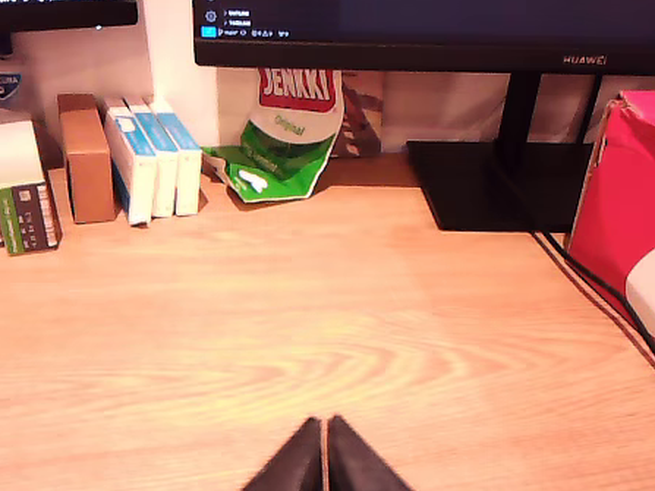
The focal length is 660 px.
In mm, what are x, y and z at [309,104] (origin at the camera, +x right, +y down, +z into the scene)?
(-15, -119, 573)

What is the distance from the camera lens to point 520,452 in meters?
0.304

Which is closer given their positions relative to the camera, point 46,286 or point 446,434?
point 446,434

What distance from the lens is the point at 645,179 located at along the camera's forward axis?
39.1 centimetres

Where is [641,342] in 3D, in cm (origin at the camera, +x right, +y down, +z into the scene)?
(18.1, 5.6, 38.7)

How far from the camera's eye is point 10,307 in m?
0.393

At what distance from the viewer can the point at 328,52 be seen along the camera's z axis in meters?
0.491

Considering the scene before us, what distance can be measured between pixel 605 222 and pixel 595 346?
0.283 ft

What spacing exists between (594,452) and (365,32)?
0.319 metres

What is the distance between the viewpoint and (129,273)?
43.5cm

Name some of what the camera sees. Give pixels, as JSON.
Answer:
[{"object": "black cable", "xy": [652, 343]}]

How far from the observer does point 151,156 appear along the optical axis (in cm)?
49.0

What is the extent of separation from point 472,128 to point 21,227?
43.1 cm

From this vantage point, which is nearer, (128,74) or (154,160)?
(154,160)

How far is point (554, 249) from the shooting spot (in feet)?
1.593

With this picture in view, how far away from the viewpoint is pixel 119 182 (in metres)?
0.530

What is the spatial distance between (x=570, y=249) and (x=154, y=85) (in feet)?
1.268
